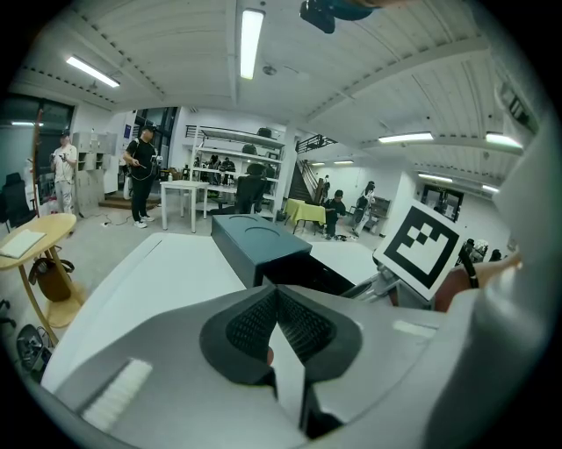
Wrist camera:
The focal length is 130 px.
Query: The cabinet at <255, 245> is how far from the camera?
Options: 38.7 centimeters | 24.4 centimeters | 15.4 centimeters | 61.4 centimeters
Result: 24.4 centimeters
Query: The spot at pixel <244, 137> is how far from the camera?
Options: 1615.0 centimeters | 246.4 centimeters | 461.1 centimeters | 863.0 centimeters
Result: 246.4 centimeters
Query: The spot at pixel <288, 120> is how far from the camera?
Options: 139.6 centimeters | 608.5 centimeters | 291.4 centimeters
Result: 291.4 centimeters
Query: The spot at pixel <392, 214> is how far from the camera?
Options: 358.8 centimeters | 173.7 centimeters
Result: 358.8 centimeters
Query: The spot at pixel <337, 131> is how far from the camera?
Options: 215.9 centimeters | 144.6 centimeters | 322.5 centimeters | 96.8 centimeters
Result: 322.5 centimeters
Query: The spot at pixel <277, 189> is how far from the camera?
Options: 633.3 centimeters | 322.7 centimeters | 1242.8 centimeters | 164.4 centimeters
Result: 322.7 centimeters
